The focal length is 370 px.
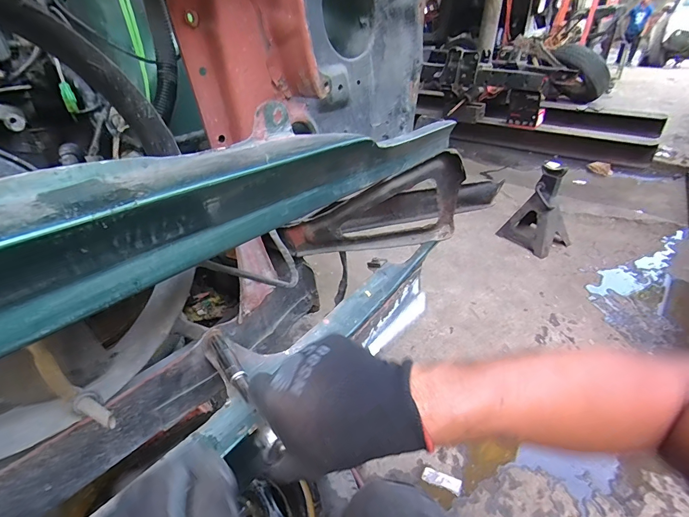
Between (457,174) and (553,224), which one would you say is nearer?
(457,174)

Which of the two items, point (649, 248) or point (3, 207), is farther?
point (649, 248)

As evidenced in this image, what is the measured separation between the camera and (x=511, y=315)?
1.36 metres

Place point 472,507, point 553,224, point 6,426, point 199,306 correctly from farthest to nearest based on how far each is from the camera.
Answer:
point 553,224
point 472,507
point 199,306
point 6,426

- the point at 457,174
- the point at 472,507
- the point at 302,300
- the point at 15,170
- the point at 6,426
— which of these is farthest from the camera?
the point at 472,507

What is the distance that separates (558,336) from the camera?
126.7cm

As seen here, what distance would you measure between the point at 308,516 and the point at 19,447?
59.3cm

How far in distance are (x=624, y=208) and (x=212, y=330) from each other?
2.57m

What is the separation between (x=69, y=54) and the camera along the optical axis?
0.25m

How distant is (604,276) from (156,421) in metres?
1.74

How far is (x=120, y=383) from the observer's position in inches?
11.86

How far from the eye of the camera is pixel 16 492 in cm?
27.9

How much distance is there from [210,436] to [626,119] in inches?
101.53

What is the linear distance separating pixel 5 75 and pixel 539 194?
1.84 m

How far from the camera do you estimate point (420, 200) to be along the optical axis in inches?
18.60

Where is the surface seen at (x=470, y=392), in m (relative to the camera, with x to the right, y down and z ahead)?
(0.088, 0.094, 0.256)

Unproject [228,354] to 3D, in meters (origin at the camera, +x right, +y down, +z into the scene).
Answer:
(-0.112, 0.093, 0.354)

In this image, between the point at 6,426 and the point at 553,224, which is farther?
the point at 553,224

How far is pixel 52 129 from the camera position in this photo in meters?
0.74

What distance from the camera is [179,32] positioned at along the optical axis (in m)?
0.32

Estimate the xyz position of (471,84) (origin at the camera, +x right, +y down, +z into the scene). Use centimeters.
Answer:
(83.4, -114.7, 240.9)

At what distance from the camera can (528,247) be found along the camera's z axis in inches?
68.75

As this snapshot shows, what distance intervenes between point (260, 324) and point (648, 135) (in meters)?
2.50
